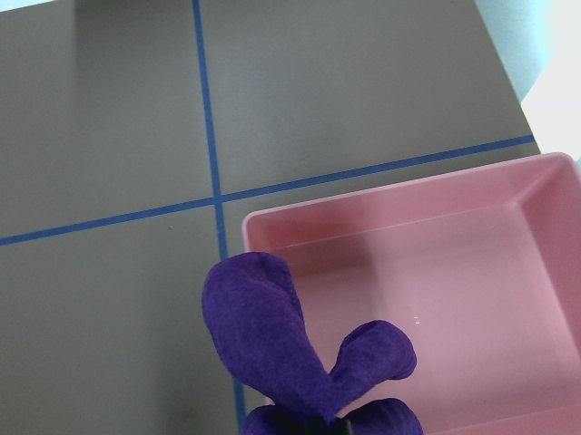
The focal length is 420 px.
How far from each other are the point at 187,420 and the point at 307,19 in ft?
1.798

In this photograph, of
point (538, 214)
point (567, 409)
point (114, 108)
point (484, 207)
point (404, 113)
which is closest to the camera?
point (567, 409)

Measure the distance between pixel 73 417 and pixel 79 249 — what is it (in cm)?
19.0

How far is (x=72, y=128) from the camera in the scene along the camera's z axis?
580 millimetres

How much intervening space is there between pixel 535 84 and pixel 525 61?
0.039m

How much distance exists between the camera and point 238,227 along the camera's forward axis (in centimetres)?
51.1

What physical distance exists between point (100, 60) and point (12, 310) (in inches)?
14.42

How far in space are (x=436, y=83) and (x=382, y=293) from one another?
29.3 cm

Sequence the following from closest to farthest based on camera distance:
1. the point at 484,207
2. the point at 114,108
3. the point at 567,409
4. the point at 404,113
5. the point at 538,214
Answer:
the point at 567,409, the point at 538,214, the point at 484,207, the point at 404,113, the point at 114,108

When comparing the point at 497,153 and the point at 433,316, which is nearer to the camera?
the point at 433,316

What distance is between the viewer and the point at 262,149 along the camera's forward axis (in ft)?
1.790

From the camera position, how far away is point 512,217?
48.4 centimetres

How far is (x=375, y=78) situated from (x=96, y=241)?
1.376ft

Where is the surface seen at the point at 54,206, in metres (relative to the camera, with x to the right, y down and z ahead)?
(-0.305, -0.013, 0.540)

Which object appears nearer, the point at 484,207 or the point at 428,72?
the point at 484,207

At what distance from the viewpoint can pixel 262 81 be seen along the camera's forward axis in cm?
58.2

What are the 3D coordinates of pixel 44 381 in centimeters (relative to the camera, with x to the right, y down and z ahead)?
(-27.4, 18.5, 46.5)

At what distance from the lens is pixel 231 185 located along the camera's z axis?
531 millimetres

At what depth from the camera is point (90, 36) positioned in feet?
2.083

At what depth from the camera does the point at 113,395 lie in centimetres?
45.4

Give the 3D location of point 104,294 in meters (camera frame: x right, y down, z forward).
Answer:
(-0.220, 0.093, 0.494)

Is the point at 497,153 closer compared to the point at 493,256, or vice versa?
the point at 493,256

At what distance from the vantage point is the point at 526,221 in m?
0.480
